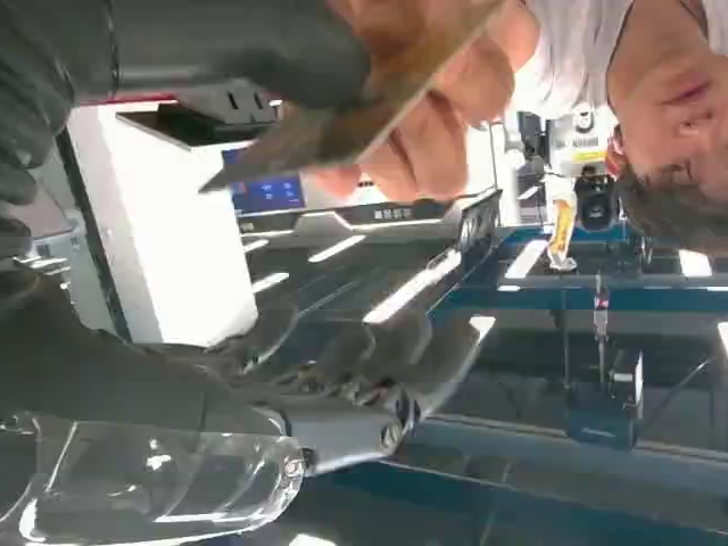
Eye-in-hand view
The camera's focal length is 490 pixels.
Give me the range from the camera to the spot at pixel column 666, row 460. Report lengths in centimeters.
Looks like 192.7 cm.
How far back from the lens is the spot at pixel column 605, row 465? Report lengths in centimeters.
The camera is 204.7 cm from the spot at pixel column 605, row 465.
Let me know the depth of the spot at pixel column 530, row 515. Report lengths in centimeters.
About 205.6 cm from the camera.
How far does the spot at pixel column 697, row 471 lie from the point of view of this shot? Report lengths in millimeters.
1880 mm, roughly.
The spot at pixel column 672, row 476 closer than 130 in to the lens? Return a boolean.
true
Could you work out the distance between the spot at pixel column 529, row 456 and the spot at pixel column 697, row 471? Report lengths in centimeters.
roughly 64.0 cm
